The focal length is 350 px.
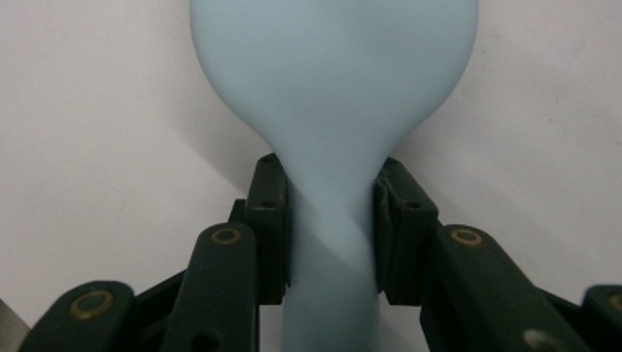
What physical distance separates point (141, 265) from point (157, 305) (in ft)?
0.177

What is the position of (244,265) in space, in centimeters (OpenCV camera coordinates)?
(-1.2, 1.6, 6.3)

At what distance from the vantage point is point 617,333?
0.056m

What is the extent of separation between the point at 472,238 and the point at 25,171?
0.141 meters

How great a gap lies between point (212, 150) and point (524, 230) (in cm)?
10.2

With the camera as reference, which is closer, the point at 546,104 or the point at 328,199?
the point at 328,199

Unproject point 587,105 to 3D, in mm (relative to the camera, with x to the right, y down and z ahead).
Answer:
(88, -22, 114)

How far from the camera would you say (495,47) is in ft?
0.385

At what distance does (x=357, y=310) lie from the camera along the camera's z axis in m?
0.087

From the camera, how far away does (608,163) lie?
0.112m

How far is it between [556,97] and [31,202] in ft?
0.587

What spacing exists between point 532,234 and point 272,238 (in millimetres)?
84

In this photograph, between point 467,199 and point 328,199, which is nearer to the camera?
point 328,199

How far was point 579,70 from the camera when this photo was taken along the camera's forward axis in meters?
0.115

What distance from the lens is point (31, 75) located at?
0.122m

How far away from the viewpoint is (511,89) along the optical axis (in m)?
0.116

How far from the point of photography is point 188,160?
11.6cm

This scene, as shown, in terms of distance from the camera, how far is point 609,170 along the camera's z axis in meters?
0.112

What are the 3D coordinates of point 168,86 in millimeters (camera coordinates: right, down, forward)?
(-49, -31, 119)

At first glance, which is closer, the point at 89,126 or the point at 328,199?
the point at 328,199

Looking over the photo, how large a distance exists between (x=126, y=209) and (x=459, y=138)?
0.112 m
